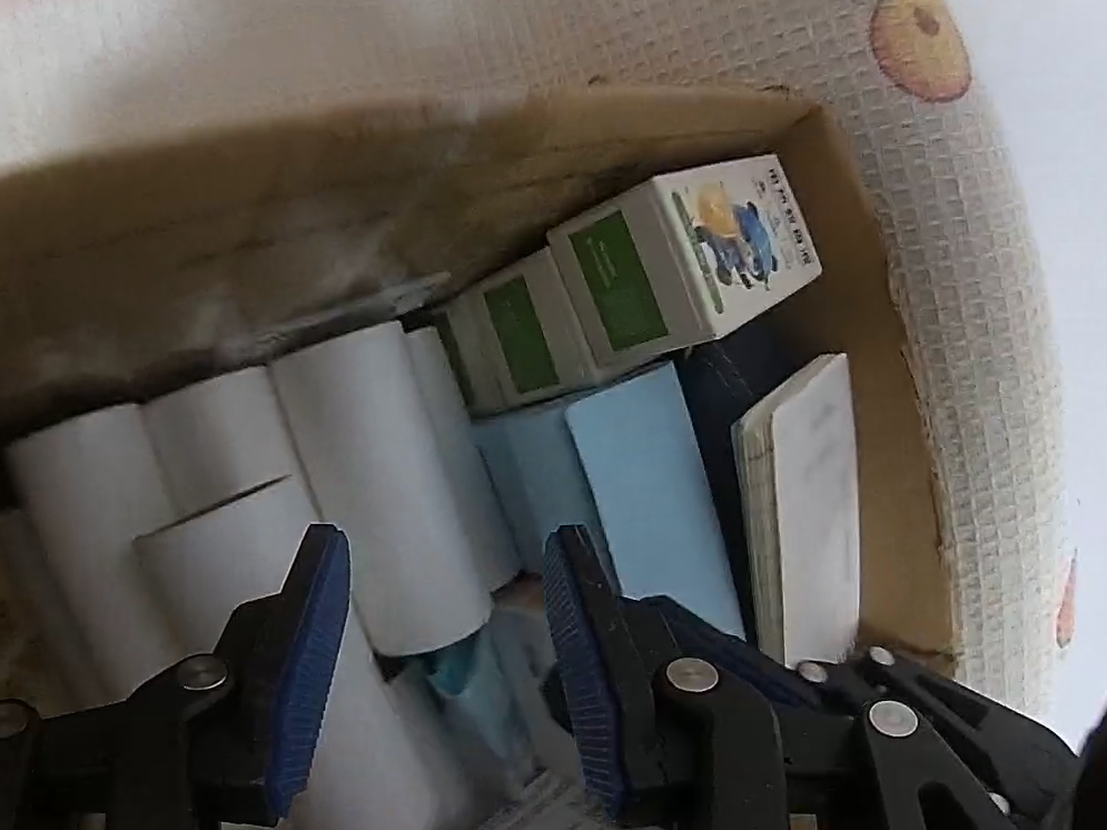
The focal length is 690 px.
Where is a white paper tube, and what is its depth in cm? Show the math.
Position in the image: (349, 395)
Edge pixels: (332, 340), (434, 647)
Span in pixels = sqrt((434 - 332)**2 + (647 - 340)**2) = 324 px
Actual span ~ 9.6 cm
Depth = focal length * actual span / span in pixels = 690 * 9.6 / 324 = 20.4 cm
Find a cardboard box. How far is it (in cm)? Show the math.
Position in the image: (690, 254)
Edge pixels: (655, 177), (718, 336)
Span in pixels = sqrt((718 - 655)**2 + (336 - 177)**2) = 171 px
Actual span ~ 4.7 cm
Depth = focal length * actual span / span in pixels = 690 * 4.7 / 171 = 19.0 cm
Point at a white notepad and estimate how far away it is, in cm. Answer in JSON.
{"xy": [794, 440], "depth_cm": 19.3}
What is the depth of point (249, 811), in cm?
6.4
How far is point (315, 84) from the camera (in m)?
0.303
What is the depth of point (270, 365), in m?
0.196
